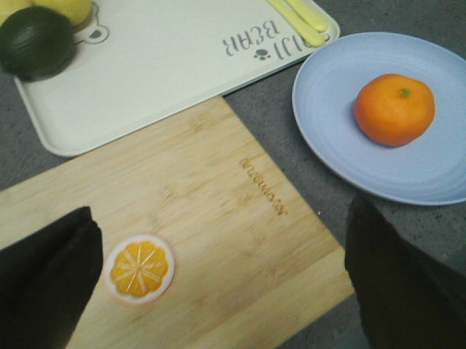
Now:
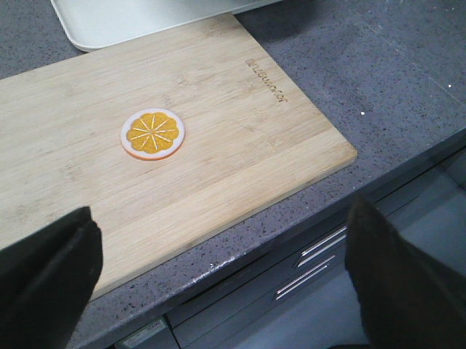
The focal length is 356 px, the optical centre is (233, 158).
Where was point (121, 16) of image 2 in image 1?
[102, 104]
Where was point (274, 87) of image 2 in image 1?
[272, 195]
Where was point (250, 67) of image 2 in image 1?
[245, 169]
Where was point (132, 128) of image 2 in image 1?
[117, 265]
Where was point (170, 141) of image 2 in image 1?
[159, 280]
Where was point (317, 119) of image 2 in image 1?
[321, 237]
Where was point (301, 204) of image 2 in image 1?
out of view
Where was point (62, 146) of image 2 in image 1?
hidden
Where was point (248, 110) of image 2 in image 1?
[244, 229]
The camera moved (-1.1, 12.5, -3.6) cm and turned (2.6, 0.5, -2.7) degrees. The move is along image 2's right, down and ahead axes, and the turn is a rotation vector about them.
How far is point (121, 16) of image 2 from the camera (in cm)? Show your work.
Match in image 1: (102, 104)
Lens distortion: small
Without the rotation = (102, 104) rotated by (-2.6, -0.5, 2.7) degrees = (102, 114)
Disparity in y = 114 - 16 = 98 px
Pixels from centre = 114 - 158 = -44 px
Depth = (focal length * move down - pixels from centre * move ahead) / disparity = (356 * 12.5 - (-44) * (-3.6)) / 98 = (4450 - 158.4) / 98 = 4291.6 / 98 = 43.8 cm
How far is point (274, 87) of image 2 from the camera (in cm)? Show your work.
Match in image 1: (272, 195)
Lens distortion: small
Without the rotation = (272, 195) rotated by (-2.6, -0.5, 2.7) degrees = (267, 213)
Disparity in y = 213 - 87 = 126 px
Pixels from centre = 213 - 158 = 55 px
Depth = (focal length * move down - pixels from centre * move ahead) / disparity = (356 * 12.5 - 55 * (-3.6)) / 126 = (4450 - (-198)) / 126 = 4648 / 126 = 36.9 cm
